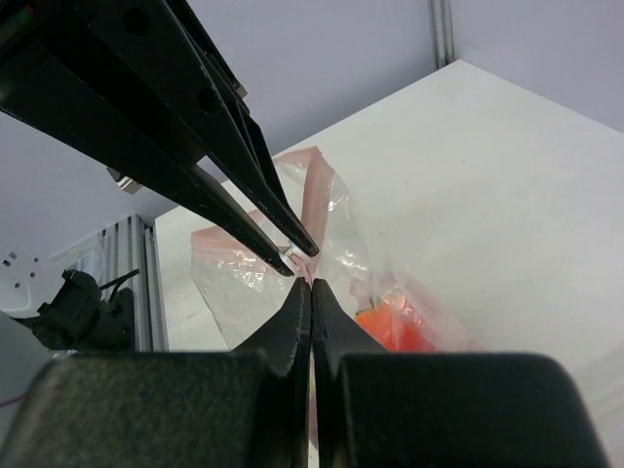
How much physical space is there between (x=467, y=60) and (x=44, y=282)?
2.667 feet

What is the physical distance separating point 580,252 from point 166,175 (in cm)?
46.4

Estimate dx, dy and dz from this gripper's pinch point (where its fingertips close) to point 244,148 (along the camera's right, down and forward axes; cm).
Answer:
(-2.6, -5.4, 0.0)

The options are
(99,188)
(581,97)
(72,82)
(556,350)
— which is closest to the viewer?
(72,82)

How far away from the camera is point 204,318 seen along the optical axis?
0.546m

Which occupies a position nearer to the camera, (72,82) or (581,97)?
(72,82)

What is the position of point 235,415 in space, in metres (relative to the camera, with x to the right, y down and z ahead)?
(-0.007, 0.014, 0.031)

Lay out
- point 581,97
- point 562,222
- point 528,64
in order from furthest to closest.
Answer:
point 528,64, point 581,97, point 562,222

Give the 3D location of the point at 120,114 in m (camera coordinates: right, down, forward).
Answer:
(-0.064, -0.041, 0.124)

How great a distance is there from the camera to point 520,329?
0.398m

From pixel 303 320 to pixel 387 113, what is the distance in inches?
27.77

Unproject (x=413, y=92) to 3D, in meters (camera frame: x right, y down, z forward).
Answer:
(0.195, -0.291, 0.757)

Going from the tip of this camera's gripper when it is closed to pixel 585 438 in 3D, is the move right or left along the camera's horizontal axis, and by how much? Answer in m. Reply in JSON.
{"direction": "right", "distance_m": 0.023}

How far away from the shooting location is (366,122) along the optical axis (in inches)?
29.17

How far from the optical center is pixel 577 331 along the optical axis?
1.244 feet

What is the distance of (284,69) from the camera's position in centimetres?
71.6

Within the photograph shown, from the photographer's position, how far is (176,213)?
74.6 cm

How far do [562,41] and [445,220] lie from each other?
12.35 inches

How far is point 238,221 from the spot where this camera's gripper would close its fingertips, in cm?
4.2

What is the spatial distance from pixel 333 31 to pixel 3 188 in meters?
0.658

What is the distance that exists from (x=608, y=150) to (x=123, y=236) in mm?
820

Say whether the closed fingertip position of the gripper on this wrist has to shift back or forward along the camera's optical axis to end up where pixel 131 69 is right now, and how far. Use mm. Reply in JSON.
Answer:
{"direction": "back", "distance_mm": 27}

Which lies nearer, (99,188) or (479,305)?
(479,305)

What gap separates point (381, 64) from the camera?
780mm

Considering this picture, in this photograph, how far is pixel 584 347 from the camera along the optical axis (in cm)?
36.7

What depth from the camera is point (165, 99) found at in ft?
0.415

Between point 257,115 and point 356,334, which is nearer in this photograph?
point 356,334
